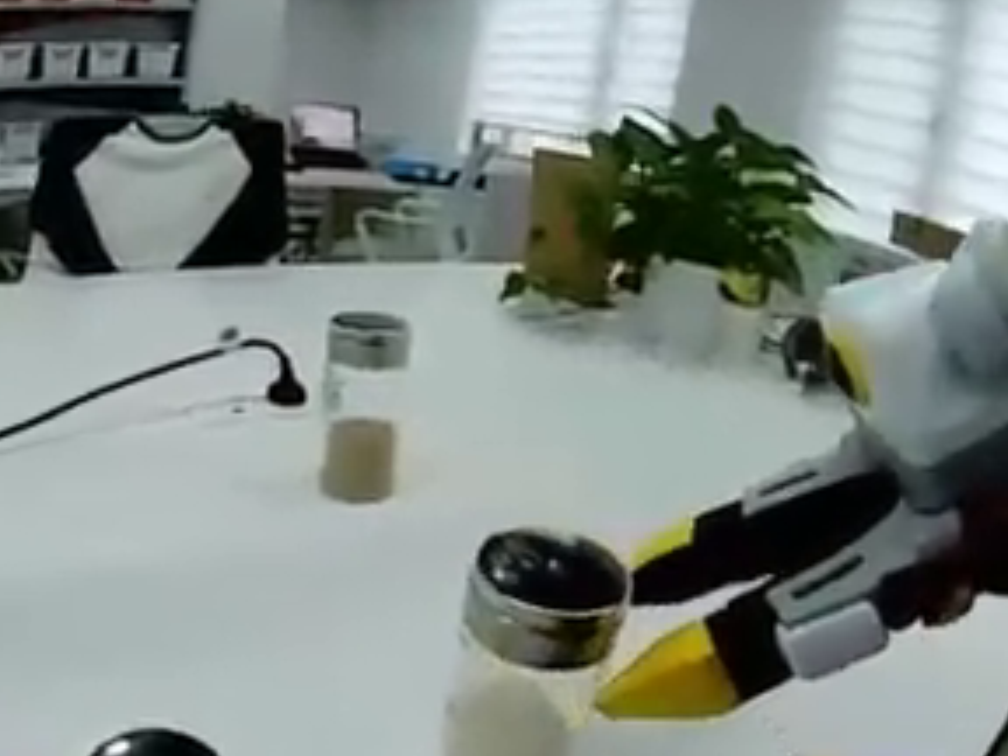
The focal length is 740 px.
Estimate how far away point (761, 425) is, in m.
0.790
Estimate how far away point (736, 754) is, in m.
0.326
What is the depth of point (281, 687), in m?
0.332
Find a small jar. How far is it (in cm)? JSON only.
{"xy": [544, 593], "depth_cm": 22.4}
